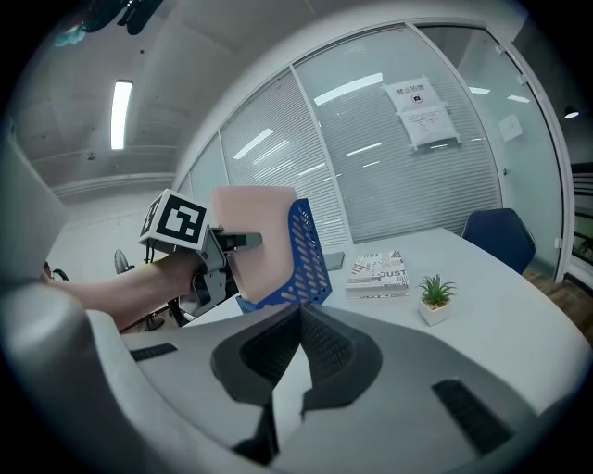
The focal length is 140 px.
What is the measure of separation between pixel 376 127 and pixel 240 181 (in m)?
1.276

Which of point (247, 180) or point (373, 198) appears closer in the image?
point (373, 198)

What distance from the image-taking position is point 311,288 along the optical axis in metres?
0.352

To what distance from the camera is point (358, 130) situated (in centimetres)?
73.1

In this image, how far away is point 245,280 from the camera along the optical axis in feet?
0.794

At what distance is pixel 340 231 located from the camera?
953mm

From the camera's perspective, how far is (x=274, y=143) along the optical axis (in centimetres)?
104.3

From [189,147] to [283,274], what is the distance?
2806mm

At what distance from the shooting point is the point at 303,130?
2.965ft

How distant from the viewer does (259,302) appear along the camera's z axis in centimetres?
24.0

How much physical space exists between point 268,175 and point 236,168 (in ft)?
1.525

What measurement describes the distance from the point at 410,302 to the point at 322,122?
1.106m

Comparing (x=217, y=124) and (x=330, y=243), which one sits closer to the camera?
(x=330, y=243)

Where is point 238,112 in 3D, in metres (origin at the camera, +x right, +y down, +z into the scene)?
(-0.661, -1.338, 1.159)

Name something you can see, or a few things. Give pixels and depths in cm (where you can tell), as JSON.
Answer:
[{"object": "file holder", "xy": [301, 257], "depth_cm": 34.5}, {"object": "glass partition", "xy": [389, 130]}]

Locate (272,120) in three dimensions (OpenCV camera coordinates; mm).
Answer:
(-229, -989, 998)

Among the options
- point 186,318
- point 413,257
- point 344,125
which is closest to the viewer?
point 413,257

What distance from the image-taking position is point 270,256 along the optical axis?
287 mm
